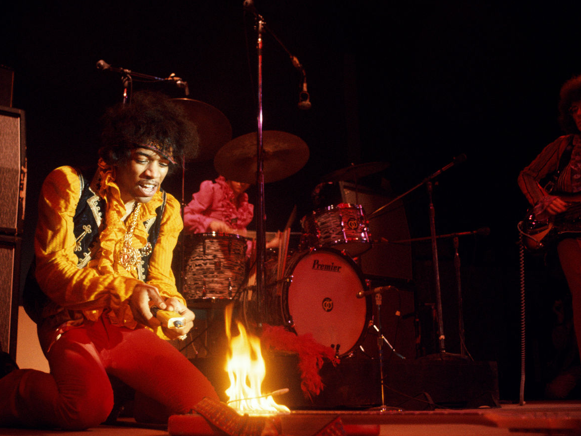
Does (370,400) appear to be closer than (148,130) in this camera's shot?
No

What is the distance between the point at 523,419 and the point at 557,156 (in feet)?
9.70

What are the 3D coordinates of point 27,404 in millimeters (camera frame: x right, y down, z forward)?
(-1221, 864, 2470)

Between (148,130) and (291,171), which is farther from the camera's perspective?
(291,171)

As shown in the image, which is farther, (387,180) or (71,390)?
(387,180)

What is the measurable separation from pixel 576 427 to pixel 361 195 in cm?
511

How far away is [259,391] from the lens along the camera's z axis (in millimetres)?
2676

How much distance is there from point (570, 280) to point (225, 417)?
2.62 meters

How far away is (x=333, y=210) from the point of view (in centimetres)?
516

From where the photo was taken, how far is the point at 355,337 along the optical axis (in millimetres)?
4829

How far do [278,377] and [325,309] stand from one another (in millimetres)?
1290

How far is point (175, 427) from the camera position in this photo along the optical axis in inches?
86.2

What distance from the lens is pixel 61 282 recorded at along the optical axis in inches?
98.7

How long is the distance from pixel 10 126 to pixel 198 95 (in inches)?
122

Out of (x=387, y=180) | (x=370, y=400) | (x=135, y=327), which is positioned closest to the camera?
(x=135, y=327)

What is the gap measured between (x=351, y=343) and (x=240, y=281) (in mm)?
1149

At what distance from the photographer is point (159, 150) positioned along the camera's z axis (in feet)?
9.84

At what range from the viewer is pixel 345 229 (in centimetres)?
511

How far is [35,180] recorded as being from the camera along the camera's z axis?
5.52 m

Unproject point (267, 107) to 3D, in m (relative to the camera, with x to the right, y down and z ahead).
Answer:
(-0.30, -1.43, 7.04)

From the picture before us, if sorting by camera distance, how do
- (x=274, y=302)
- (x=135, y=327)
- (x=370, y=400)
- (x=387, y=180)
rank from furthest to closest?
1. (x=387, y=180)
2. (x=274, y=302)
3. (x=370, y=400)
4. (x=135, y=327)

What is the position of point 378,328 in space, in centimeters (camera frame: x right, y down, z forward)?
(73, 92, 453)

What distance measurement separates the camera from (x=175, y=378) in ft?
8.91
